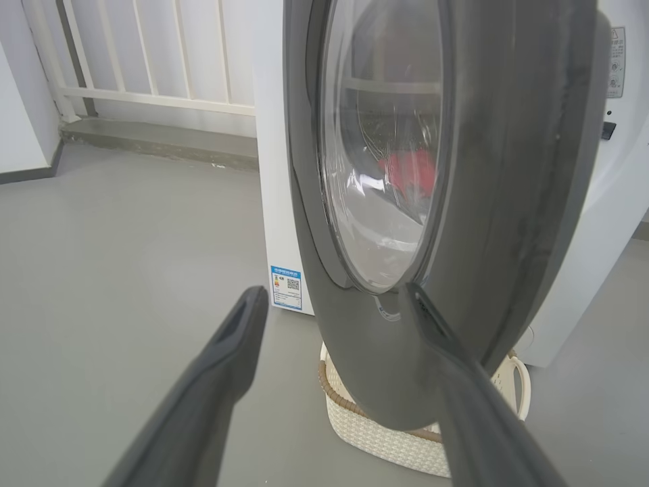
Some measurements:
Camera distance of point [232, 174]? around 4.9 feet
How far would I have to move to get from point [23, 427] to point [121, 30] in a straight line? around 5.1 feet
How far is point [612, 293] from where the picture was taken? around 2.9 feet
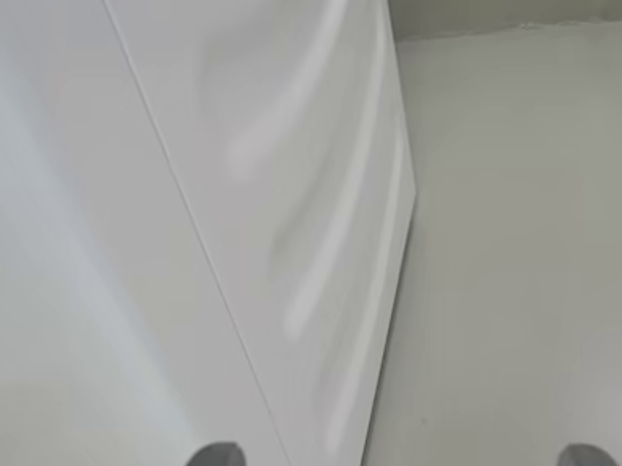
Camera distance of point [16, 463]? around 1.1 feet
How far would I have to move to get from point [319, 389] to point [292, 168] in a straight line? around 0.4 feet
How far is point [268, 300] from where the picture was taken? around 1.2 feet
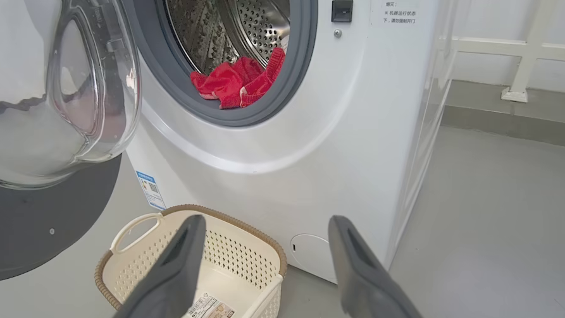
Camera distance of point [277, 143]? around 1.6 feet
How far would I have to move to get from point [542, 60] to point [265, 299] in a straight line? around 4.1 feet
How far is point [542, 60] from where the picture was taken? around 3.7 feet
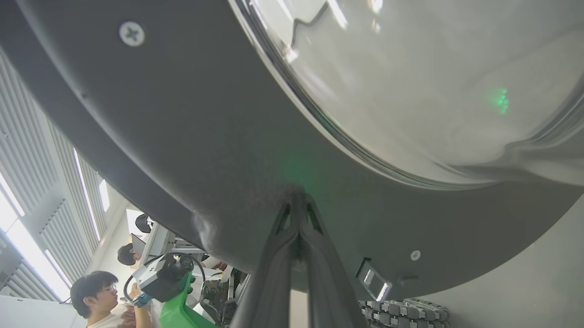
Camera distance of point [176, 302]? around 1.3 feet
